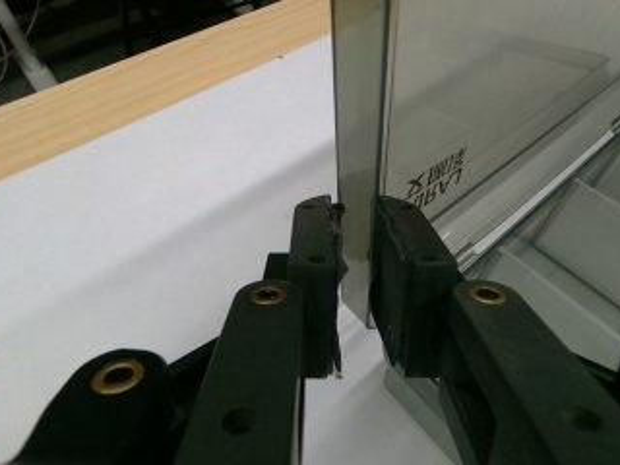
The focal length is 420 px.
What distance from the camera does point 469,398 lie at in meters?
0.070

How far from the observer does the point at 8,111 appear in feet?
0.921

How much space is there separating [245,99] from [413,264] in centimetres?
20.2

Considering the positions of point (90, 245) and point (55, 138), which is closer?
point (90, 245)

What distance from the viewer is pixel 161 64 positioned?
1.019ft

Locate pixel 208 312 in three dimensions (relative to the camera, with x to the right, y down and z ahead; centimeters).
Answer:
(-4.1, 3.2, 16.9)

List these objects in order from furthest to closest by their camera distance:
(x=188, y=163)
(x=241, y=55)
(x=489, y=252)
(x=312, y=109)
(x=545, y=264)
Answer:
(x=241, y=55) → (x=312, y=109) → (x=188, y=163) → (x=545, y=264) → (x=489, y=252)

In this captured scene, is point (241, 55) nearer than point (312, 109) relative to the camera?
No

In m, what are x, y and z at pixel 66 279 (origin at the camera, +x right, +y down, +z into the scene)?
(-0.102, 0.020, 0.179)

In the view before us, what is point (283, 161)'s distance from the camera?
8.64 inches

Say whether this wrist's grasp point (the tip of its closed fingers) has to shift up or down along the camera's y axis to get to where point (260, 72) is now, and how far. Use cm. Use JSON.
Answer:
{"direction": "up", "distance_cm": 10.8}

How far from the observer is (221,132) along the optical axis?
0.765 ft

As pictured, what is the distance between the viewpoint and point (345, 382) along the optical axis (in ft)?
0.499

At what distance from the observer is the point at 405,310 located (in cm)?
8.0

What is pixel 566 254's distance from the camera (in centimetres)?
17.1

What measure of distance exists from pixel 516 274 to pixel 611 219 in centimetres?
5.7

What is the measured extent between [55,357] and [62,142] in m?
0.156

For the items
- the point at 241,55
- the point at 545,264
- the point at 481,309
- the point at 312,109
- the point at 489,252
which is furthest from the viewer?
the point at 241,55

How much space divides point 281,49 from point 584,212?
0.816ft

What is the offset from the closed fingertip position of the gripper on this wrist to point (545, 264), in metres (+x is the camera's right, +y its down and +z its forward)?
(0.087, 0.007, 0.065)

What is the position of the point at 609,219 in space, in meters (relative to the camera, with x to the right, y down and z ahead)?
(0.109, -0.005, 0.148)

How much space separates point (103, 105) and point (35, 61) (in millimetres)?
1346

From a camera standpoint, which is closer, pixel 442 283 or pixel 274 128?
pixel 442 283

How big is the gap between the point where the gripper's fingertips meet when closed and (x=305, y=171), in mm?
111

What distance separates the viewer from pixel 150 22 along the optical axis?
3.045 feet

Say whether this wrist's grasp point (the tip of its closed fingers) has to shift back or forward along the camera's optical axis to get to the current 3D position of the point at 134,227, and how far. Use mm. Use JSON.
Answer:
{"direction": "forward", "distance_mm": 83}

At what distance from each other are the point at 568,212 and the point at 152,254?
0.173m
